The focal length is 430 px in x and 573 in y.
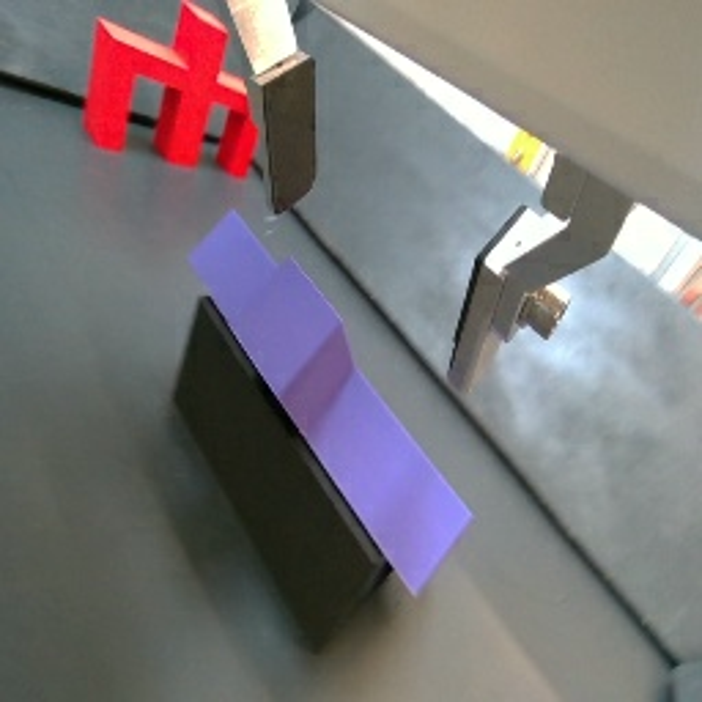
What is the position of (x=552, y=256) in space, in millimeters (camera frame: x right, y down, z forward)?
(45, -16, 92)

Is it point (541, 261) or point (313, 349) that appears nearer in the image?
point (541, 261)

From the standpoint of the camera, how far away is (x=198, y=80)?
0.38 metres

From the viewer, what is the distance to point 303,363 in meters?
0.15

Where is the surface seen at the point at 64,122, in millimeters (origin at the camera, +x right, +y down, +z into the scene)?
(-228, -143, 348)

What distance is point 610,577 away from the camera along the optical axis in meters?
0.31

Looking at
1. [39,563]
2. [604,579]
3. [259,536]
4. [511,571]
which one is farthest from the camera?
[604,579]

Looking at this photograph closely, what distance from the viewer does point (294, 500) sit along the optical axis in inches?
6.82

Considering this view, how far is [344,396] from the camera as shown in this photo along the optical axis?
0.17 meters

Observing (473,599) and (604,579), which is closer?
(473,599)

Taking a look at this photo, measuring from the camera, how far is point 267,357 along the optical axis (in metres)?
0.15

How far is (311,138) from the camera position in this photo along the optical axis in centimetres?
15.3

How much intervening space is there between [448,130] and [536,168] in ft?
0.38

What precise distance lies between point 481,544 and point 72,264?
0.28 meters

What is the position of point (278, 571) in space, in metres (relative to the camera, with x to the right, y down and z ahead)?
(-0.027, 0.070, 0.183)

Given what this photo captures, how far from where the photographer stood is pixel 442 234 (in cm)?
43.2

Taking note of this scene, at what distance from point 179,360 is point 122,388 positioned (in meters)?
0.04

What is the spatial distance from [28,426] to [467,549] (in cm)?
23.4

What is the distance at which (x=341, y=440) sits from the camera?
0.558ft

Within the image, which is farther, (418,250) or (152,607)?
(418,250)

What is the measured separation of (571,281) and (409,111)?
0.23 m

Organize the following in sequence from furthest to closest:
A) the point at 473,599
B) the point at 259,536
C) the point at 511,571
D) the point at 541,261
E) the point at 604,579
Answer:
the point at 604,579
the point at 511,571
the point at 473,599
the point at 259,536
the point at 541,261

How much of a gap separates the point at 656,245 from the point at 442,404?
281 millimetres
